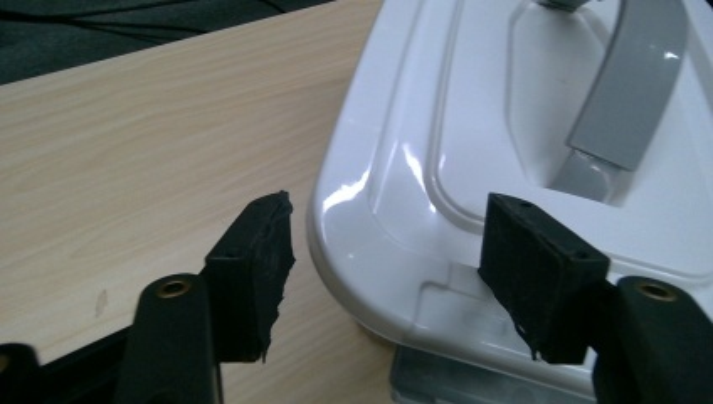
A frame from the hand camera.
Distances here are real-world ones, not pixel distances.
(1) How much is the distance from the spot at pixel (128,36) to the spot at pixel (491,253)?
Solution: 1546 millimeters
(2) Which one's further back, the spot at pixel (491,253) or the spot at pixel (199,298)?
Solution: the spot at pixel (491,253)
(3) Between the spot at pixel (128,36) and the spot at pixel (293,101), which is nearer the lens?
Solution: the spot at pixel (293,101)
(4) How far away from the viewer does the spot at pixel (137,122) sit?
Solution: 288 millimeters
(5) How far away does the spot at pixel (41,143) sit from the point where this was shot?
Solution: 269 millimeters
